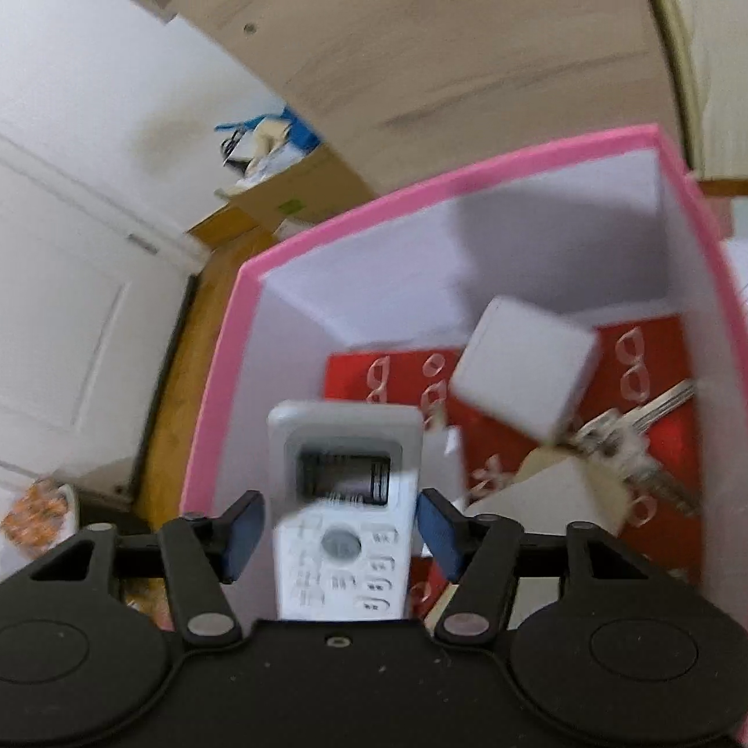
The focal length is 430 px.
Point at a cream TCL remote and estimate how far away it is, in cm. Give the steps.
Position in the image: (332, 538)
Edges: (270, 510), (414, 510)
Size in the image = 414 - 270 = 144 px
True size ~ 4.5 cm
Depth = focal length * true size / size in the image = 430 * 4.5 / 144 = 13.4 cm
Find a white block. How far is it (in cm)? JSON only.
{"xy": [525, 368], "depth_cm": 17.1}
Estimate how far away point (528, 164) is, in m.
0.13
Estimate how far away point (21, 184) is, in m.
0.85
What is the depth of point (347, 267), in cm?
21.2
